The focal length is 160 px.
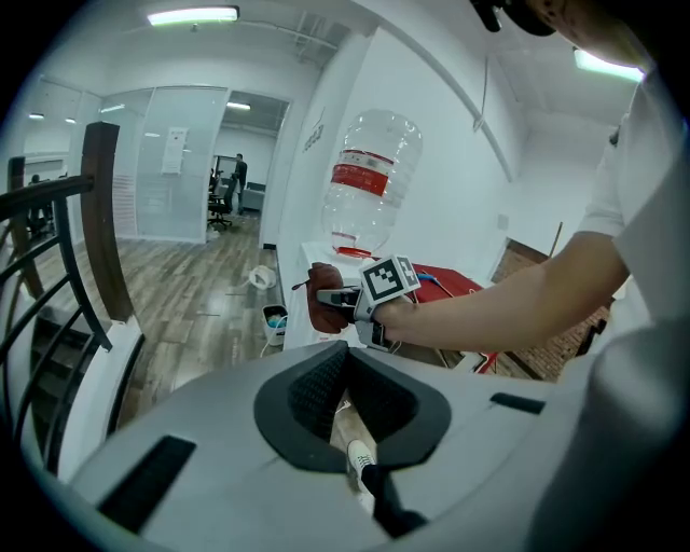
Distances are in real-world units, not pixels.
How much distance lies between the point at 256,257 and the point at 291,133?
1.86 m

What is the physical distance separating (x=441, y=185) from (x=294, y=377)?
4.448ft

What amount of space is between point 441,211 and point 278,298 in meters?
1.65

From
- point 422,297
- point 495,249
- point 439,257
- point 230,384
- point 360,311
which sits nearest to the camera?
point 230,384

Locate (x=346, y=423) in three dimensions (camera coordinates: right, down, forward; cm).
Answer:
(0.4, 86.4, 72.8)

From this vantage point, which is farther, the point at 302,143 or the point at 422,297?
the point at 302,143

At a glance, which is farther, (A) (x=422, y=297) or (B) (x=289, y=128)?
(B) (x=289, y=128)

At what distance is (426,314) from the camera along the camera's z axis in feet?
0.76

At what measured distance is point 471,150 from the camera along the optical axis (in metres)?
0.95

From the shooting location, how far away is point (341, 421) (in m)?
0.73

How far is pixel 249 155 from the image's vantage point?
3.63 m

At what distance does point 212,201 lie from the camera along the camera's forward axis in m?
2.67

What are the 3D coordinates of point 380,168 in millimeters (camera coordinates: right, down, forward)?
(87, -263, 371)

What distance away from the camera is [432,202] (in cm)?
103.8

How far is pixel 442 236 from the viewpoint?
49.12 inches

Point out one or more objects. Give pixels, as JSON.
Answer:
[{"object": "white shoe", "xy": [359, 456]}]

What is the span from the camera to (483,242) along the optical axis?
1.63m

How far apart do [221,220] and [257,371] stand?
4033 millimetres
